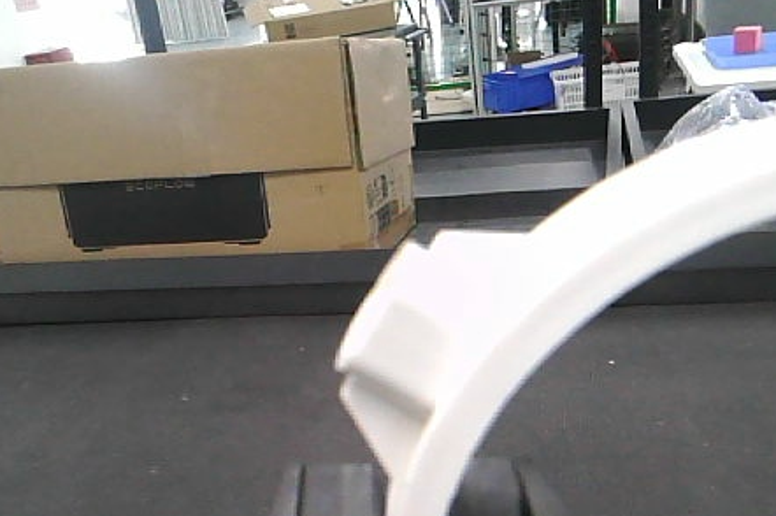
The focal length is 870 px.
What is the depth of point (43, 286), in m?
1.004
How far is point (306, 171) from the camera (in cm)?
92.1
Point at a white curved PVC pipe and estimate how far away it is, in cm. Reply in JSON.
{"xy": [464, 313], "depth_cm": 8.7}
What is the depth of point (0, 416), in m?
0.846
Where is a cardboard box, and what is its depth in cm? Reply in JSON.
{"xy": [257, 150], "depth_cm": 92.1}
